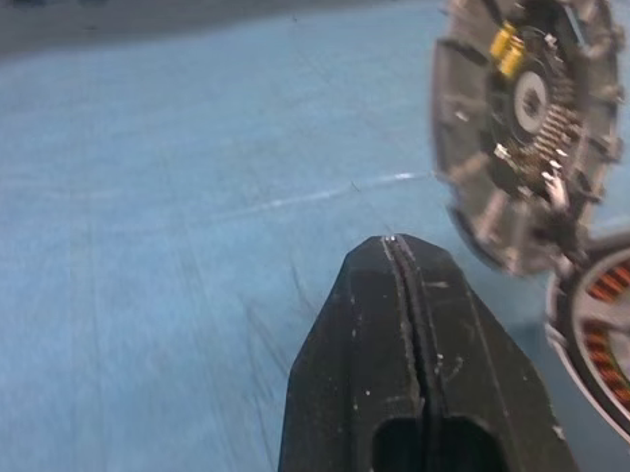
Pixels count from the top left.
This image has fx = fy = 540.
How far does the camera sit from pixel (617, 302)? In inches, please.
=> roughly 5.7 inches
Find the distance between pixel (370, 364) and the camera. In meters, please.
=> roughly 0.063 meters
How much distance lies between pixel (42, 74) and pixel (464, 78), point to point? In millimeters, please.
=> roughly 351 millimeters
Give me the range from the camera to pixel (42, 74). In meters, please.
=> roughly 0.373 meters
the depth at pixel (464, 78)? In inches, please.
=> roughly 4.7 inches
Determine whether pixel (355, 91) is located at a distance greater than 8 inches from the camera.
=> yes
